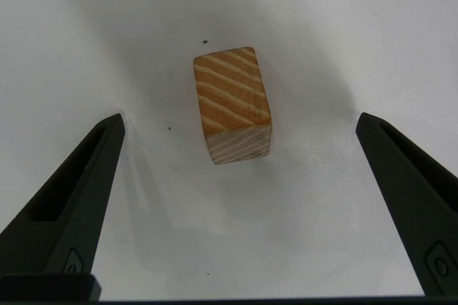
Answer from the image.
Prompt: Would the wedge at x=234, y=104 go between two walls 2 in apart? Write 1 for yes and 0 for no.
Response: 1

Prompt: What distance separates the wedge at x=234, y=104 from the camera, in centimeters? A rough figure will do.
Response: 11 cm

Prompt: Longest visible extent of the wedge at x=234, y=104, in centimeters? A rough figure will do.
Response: 5 cm

